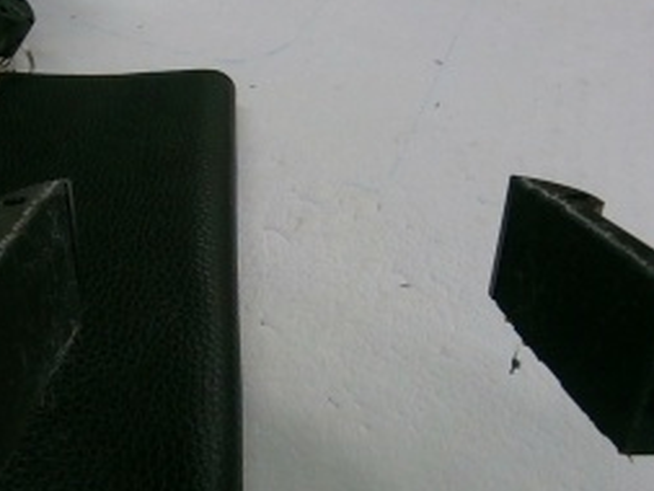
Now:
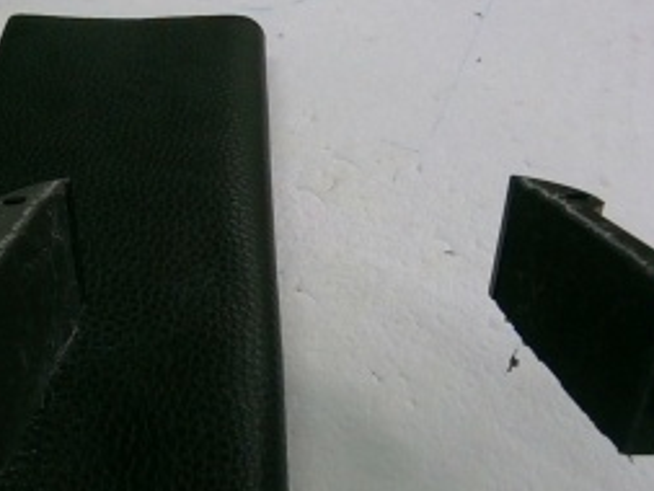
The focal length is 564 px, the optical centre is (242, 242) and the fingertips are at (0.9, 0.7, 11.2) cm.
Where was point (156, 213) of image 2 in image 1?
[127, 254]
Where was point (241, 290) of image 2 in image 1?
[203, 324]
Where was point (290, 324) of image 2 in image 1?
[253, 355]
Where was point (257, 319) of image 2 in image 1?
[217, 349]
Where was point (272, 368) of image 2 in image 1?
[230, 395]
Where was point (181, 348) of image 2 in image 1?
[145, 377]
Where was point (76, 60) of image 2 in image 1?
[58, 114]
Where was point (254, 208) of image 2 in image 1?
[218, 247]
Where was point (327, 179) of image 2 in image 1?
[291, 219]
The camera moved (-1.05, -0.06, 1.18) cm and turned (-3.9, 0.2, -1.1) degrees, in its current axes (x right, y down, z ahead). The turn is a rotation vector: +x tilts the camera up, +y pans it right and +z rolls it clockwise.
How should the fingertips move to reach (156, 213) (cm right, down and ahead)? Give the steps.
Match in image 1: (127, 254)
Lens distortion: small
Without the rotation = (127, 254) rotated by (3.9, -0.2, 1.1) degrees = (125, 213)
Shift in x = 125 − 156 = -31 px
Pixels from centre = 125 − 242 = -117 px
Depth = (focal length × move right − pixels from centre × move ahead) / shift = (564 × (-1.05) − (-117) × 1.18) / (-31) = (-592.2 − (-138.06)) / (-31) = -454.14 / (-31) = 14.6 cm
Right of the camera = (x − centre x) × depth / focal length = (156 − 242) × 14.6 / 564 = -2.2 cm
Down from the camera = (y − centre y) × depth / focal length = (213 − 242) × 14.6 / 564 = -0.8 cm
Offset = (right, down, depth) − fingertips = (-2.2, -0.8, 14.6) − (0.9, 0.7, 11.2) = (-3.1, -1.5, 3.4) cm
Between the fingers? no
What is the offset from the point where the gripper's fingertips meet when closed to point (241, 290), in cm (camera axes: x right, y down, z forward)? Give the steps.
Match in image 1: (203, 324)
Lens distortion: small
Without the rotation = (203, 324) rotated by (3.9, -0.2, 1.1) degrees = (200, 284)
Shift in x = 200 − 241 = -41 px
Pixels from centre = 200 − 242 = -42 px
Depth = (focal length × move right − pixels from centre × move ahead) / shift = (564 × (-1.05) − (-42) × 1.18) / (-41) = (-592.2 − (-49.56)) / (-41) = -542.64 / (-41) = 13.2 cm
Right of the camera = (x − centre x) × depth / focal length = (241 − 242) × 13.2 / 564 = 0.0 cm
Down from the camera = (y − centre y) × depth / focal length = (290 − 242) × 13.2 / 564 = 1.1 cm
Offset = (right, down, depth) − fingertips = (0.0, 1.1, 13.2) − (0.9, 0.7, 11.2) = (-0.9, 0.4, 2.0) cm
Between the fingers? no
